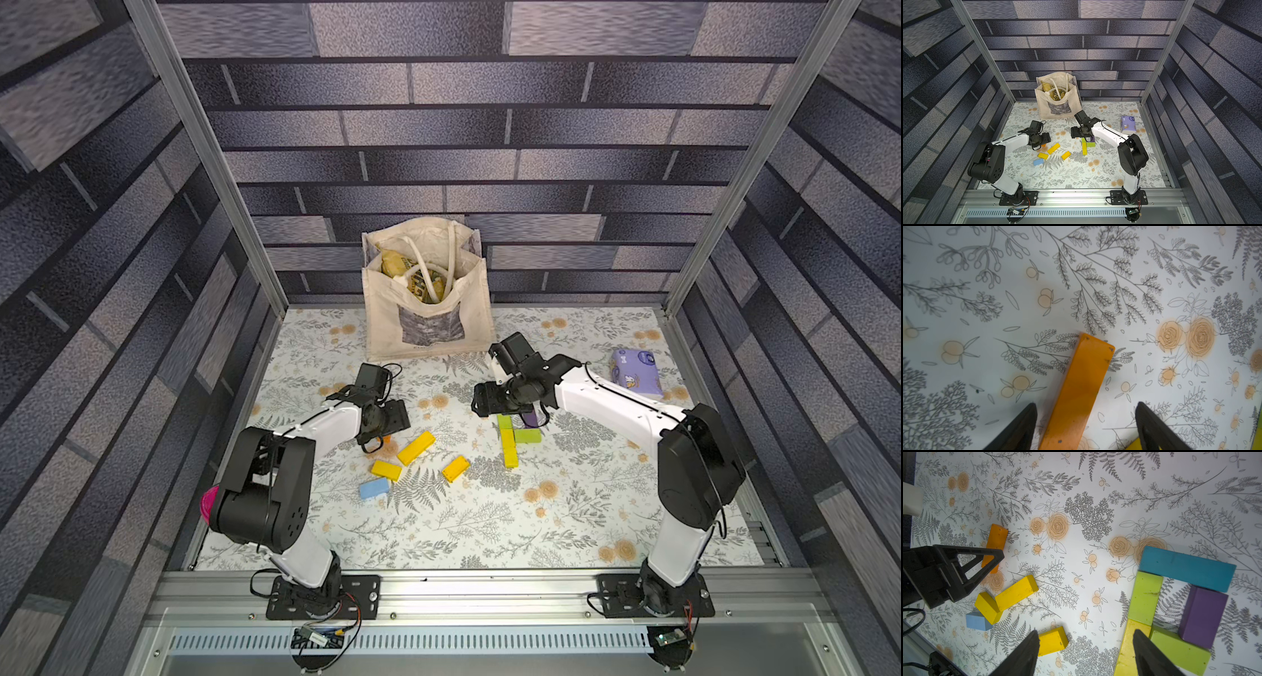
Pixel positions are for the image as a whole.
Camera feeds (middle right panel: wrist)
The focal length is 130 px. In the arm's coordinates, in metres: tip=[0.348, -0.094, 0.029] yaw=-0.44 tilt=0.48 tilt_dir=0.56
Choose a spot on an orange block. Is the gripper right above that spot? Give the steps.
Orange block: at (1083, 381)
Where the gripper would land: (1084, 408)
Gap right in the image ≈ 0.000 m
Gap up in the image ≈ 0.020 m
Image right, in the arm's axes = (cos(yaw), sin(yaw)) = (cos(-0.44), sin(-0.44)) = (0.905, -0.426)
Image up, in the arm's axes = (-sin(yaw), cos(yaw)) = (0.426, 0.905)
Move = gap right × image right + gap up × image up = 0.000 × (0.905, -0.426) + 0.020 × (0.426, 0.905) = (0.009, 0.018) m
Goal = tip + move = (0.348, -0.094) + (0.009, 0.018) = (0.357, -0.076) m
Distance to move = √(0.009² + 0.018²) = 0.02012 m
Lined up (within 0.02 m)? 0.02012 ≥ 0.02, so no
